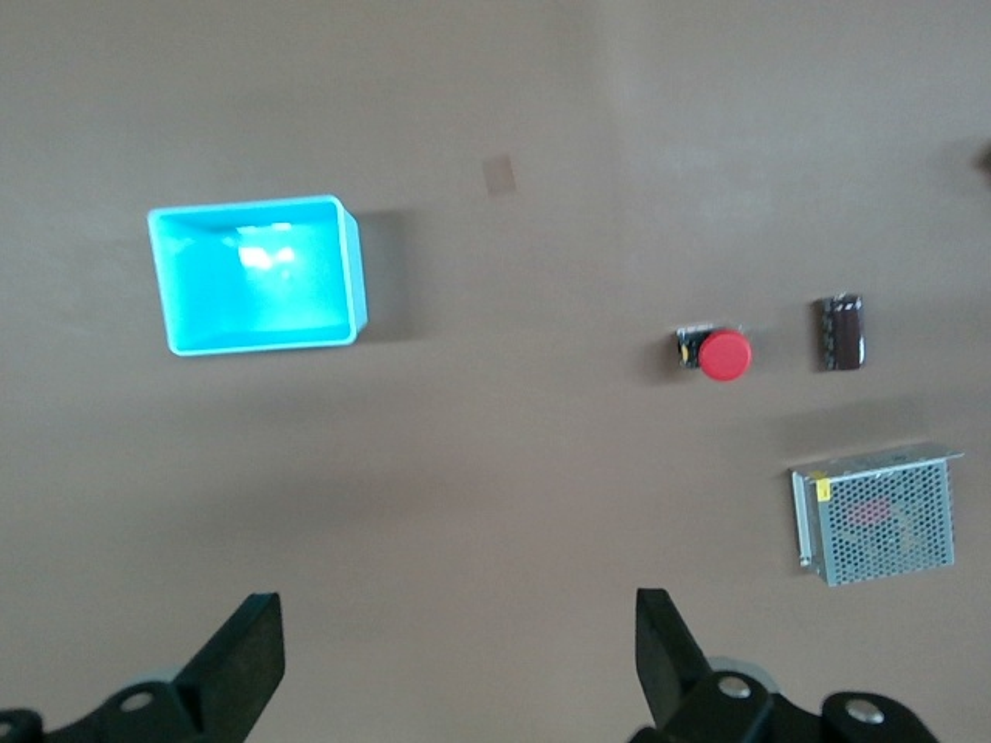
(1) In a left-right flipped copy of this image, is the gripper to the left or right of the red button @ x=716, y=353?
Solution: right
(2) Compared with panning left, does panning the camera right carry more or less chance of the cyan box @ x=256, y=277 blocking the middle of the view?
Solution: less
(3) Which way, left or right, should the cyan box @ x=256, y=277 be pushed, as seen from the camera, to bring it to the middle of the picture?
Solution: right
